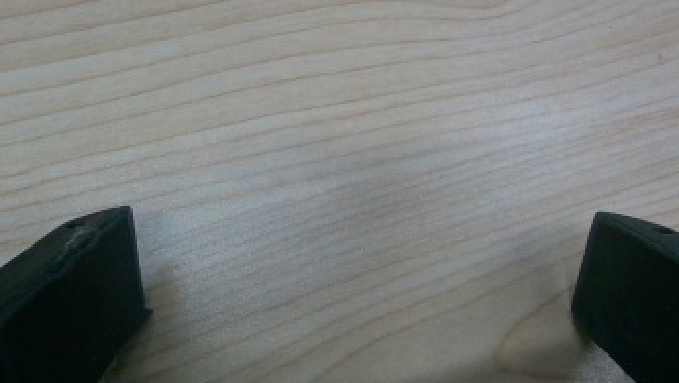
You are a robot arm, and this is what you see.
Operator: How far is pixel x=539, y=214 from me, looking through this camera?
(A) 8cm
(B) 11cm
Robot: B
Operator: How far is pixel x=643, y=39 from me, looking through this camera?
(A) 14cm
(B) 6cm
(C) 9cm
Robot: A
Operator: How far is pixel x=378, y=306 from me, looking through this camera?
(A) 20cm
(B) 10cm
Robot: B
Operator: How far is pixel x=641, y=377 from me, looking through this camera?
(A) 14cm
(B) 4cm
(C) 7cm
Robot: C
